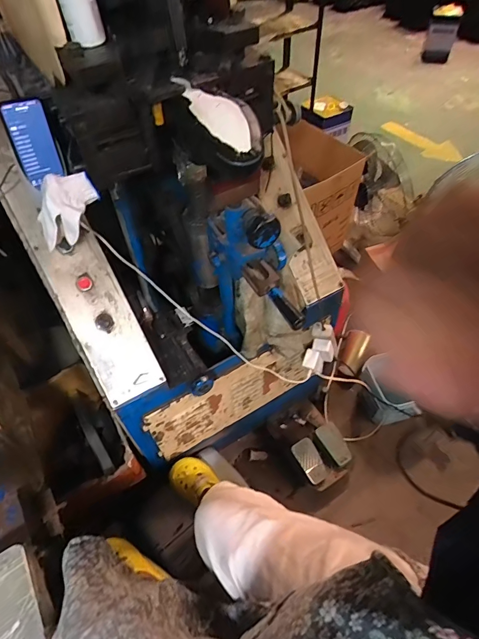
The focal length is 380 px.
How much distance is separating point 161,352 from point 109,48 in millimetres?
627

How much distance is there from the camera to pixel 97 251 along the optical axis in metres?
0.83

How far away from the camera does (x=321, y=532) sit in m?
0.60

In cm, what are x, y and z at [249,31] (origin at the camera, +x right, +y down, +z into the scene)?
(1.5, -45.5, 60.4)

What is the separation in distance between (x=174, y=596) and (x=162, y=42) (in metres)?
0.86

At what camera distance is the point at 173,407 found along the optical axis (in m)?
0.94

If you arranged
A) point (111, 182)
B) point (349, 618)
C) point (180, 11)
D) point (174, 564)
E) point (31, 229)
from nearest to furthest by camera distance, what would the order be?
1. point (349, 618)
2. point (180, 11)
3. point (111, 182)
4. point (31, 229)
5. point (174, 564)

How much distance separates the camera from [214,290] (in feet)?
3.11

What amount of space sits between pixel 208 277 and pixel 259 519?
20.38 inches

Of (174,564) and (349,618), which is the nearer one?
(349,618)

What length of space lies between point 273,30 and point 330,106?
700 millimetres

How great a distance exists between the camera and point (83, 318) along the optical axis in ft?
2.68

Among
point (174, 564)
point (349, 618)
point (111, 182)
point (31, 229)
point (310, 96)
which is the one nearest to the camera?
point (349, 618)

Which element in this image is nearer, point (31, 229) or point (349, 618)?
point (349, 618)

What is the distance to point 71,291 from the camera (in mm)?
810

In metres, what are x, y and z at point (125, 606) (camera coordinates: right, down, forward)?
(-0.142, 0.356, 0.476)

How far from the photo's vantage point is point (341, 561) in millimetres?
541

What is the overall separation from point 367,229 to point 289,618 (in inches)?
84.27

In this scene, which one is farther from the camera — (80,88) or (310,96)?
(310,96)

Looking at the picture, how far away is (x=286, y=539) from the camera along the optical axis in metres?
0.58

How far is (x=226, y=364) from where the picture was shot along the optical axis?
964 millimetres

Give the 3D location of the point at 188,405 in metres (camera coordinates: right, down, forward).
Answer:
(-0.129, 0.217, 0.971)

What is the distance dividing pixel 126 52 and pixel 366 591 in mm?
729
